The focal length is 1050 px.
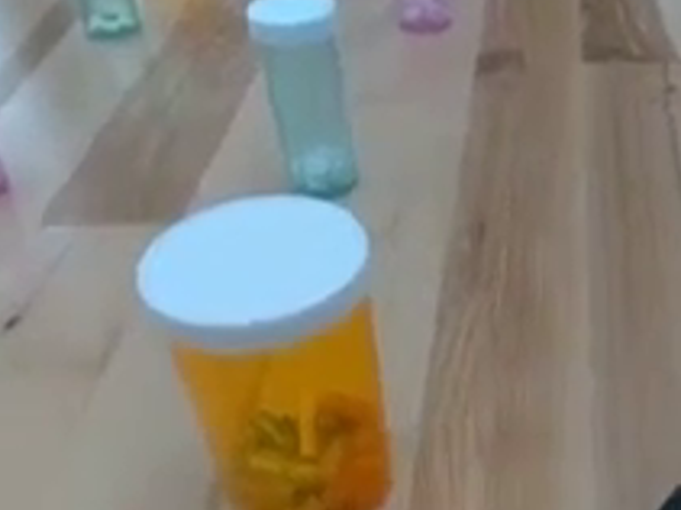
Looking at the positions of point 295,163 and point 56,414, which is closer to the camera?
point 56,414

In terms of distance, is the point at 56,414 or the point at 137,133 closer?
the point at 56,414

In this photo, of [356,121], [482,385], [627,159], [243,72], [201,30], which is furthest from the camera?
[201,30]

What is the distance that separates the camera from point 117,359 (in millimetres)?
310

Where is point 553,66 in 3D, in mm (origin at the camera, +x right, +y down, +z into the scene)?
(87, -78, 429)

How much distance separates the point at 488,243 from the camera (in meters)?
0.33

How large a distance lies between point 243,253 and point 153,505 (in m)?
0.07

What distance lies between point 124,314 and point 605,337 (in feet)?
0.46

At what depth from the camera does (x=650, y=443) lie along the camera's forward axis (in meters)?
0.25

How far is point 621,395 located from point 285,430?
93 mm

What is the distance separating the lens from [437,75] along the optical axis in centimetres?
43.2

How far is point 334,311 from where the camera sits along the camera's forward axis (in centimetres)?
21.2

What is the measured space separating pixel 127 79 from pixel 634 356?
26.2cm

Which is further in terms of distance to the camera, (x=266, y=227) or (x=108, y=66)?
(x=108, y=66)

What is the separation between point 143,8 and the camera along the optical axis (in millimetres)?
520

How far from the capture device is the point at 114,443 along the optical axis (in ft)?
0.93

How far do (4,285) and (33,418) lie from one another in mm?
65

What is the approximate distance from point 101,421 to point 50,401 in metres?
0.02

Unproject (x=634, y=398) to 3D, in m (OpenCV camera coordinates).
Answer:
(0.076, 0.037, 0.264)

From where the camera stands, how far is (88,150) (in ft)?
1.35

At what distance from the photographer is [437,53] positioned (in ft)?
1.47

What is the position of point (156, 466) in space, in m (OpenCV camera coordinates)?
(-0.043, 0.052, 0.274)

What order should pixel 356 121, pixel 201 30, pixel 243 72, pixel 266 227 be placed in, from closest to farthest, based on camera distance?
1. pixel 266 227
2. pixel 356 121
3. pixel 243 72
4. pixel 201 30
